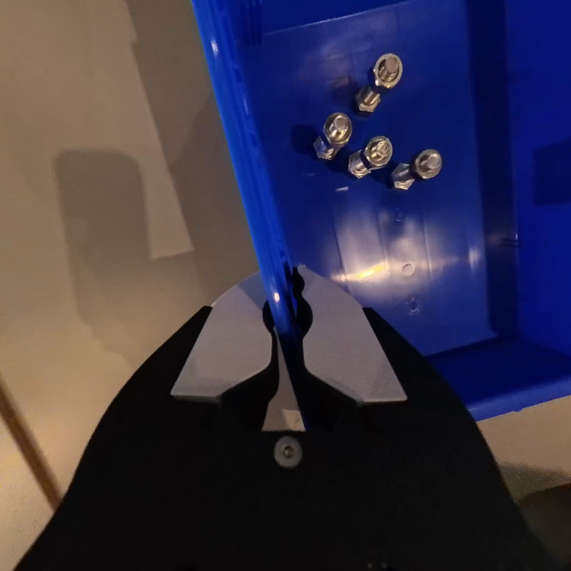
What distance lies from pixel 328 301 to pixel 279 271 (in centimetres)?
2.5

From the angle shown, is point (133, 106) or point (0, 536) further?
point (0, 536)

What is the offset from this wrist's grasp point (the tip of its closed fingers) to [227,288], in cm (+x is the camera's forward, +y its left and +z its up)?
(4.1, 4.4, -1.1)

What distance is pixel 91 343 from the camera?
18.4cm

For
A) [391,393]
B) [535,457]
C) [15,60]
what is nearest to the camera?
[391,393]

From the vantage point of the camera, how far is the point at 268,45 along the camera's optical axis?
0.501 ft

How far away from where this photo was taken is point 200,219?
173 mm

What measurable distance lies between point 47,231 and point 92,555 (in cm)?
20.2

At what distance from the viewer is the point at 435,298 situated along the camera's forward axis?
0.647 feet

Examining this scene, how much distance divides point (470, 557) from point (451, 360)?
197mm

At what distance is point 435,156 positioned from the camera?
0.502ft

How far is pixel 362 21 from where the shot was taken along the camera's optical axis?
155 mm

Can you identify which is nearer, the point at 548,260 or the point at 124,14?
the point at 124,14

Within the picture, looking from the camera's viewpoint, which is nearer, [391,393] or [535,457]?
[391,393]

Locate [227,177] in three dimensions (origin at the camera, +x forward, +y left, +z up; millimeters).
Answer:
(169, 41, 76)

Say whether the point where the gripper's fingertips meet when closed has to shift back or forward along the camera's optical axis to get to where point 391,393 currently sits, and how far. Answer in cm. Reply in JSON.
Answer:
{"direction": "back", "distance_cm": 7.9}

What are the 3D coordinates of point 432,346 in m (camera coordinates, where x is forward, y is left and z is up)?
(0.205, -0.126, -0.052)

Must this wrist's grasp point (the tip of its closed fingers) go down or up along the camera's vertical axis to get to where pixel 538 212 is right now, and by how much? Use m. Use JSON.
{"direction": "up", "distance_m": 0.045}

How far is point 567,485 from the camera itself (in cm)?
25.3

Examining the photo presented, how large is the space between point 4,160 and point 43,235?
5.0cm

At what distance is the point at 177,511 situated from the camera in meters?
0.042

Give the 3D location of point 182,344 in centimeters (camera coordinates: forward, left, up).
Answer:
(7.9, 3.4, -1.9)

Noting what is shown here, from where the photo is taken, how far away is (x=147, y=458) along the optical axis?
1.99 inches

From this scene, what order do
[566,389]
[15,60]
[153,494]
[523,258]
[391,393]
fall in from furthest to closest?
[523,258]
[566,389]
[15,60]
[391,393]
[153,494]

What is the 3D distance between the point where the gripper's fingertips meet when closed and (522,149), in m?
0.196

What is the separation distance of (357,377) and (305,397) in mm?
19
